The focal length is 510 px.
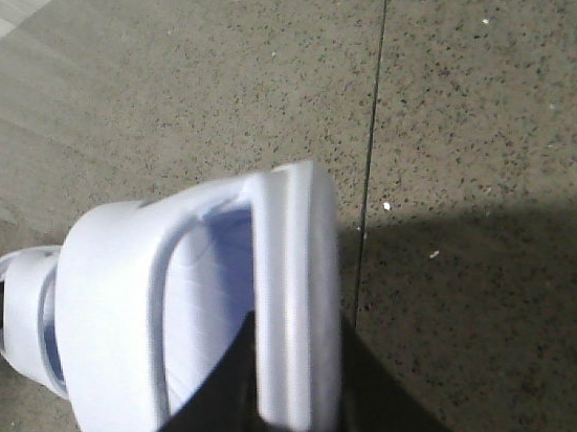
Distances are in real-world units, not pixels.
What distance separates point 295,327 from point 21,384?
476mm

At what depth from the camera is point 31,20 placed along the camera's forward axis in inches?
33.06

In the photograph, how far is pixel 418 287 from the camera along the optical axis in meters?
0.254

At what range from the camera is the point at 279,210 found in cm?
8.8

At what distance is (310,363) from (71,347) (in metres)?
0.113

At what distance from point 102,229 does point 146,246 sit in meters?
0.026

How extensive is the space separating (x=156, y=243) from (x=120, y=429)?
59 mm

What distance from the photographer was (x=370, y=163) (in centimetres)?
29.8

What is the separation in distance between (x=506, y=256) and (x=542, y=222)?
21mm

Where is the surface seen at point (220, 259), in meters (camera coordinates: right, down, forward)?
(-0.021, 0.013, 0.156)

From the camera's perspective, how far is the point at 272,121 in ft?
1.199

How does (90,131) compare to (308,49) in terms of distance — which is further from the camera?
(90,131)

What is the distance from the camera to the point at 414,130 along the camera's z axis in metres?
0.286

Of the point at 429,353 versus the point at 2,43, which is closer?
the point at 429,353

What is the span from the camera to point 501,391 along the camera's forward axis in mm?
215

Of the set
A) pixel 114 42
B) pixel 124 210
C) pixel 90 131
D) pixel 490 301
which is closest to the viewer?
pixel 124 210

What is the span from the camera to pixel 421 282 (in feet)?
0.830

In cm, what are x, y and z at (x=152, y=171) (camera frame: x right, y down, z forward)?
(-11.9, -3.9, 44.8)

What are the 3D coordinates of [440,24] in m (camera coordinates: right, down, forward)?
(0.088, -0.111, 0.299)

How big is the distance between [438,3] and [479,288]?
173 millimetres

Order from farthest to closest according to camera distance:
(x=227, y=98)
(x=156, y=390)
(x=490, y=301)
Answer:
1. (x=227, y=98)
2. (x=490, y=301)
3. (x=156, y=390)

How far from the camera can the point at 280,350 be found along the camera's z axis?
81 millimetres
